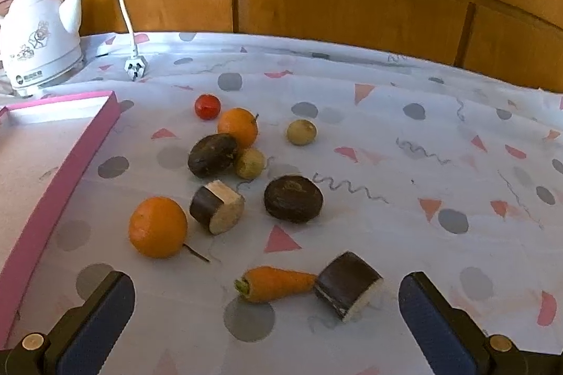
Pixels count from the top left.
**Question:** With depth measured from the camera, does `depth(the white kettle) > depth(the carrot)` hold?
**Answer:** Yes

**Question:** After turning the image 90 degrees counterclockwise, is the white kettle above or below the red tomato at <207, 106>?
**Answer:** Below

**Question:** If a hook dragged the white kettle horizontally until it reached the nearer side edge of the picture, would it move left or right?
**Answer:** Left

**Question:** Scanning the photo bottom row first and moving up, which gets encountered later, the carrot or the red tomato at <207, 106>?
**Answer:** The red tomato

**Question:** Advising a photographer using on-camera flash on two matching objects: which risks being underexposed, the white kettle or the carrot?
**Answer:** The white kettle

